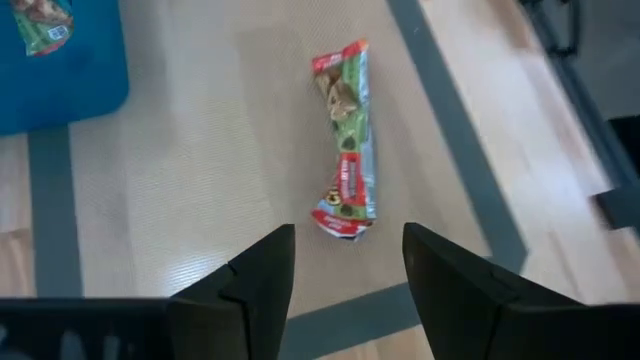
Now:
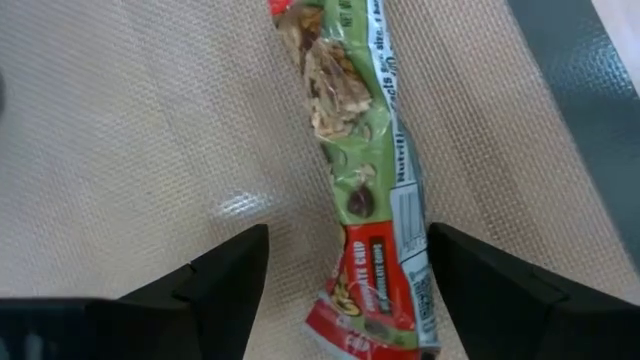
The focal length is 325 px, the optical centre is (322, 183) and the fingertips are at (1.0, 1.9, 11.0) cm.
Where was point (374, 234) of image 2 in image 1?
[352, 157]
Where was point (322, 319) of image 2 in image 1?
[320, 215]
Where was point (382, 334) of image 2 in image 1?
[349, 213]
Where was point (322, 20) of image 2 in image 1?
[340, 74]
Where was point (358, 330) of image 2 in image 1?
[337, 215]
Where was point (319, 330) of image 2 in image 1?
[318, 220]
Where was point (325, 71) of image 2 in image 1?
[339, 94]
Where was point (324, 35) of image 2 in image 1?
[340, 80]
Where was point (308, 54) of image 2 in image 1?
[332, 86]
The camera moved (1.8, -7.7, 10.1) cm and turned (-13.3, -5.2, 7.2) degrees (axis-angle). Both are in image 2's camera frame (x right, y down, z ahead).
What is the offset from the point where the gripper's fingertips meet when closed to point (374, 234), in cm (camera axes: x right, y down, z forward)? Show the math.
In image 1: (352, 157)
Lens distortion: small
With the camera's turn undone = (352, 157) rotated by (13.3, 5.2, -7.2) degrees = (376, 72)
Shift in y = 72 - 234 = -162 px
Pixels from centre = 72 - 183 = -111 px
Depth = (focal length × move down - pixels from centre × move ahead) / shift = (325 × (-7.7) - (-111) × 10.1) / (-162) = (-2502.5 - (-1121.1)) / (-162) = -1381.4 / (-162) = 8.5 cm
Right of the camera = (x - centre x) × depth / focal length = (374 - 322) × 8.5 / 325 = 1.4 cm
Down from the camera = (y - centre y) × depth / focal length = (234 - 183) × 8.5 / 325 = 1.3 cm
Offset = (right, down, depth) - fingertips = (1.4, 1.3, 8.5) - (1.0, 1.9, 11.0) = (0.4, -0.6, -2.5) cm
Between the fingers? maybe
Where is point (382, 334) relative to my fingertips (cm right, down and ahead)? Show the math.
In image 1: (349, 213)
Lens distortion: small
With the camera's turn undone = (349, 213) rotated by (13.3, 5.2, -7.2) degrees = (378, 132)
Shift in y = 132 - 334 = -202 px
Pixels from centre = 132 - 183 = -51 px
Depth = (focal length × move down - pixels from centre × move ahead) / shift = (325 × (-7.7) - (-51) × 10.1) / (-202) = (-2502.5 - (-515.1)) / (-202) = -1987.4 / (-202) = 9.8 cm
Right of the camera = (x - centre x) × depth / focal length = (382 - 322) × 9.8 / 325 = 1.8 cm
Down from the camera = (y - centre y) × depth / focal length = (334 - 183) × 9.8 / 325 = 4.6 cm
Offset = (right, down, depth) - fingertips = (1.8, 4.6, 9.8) - (1.0, 1.9, 11.0) = (0.8, 2.7, -1.2) cm
Between the fingers? no
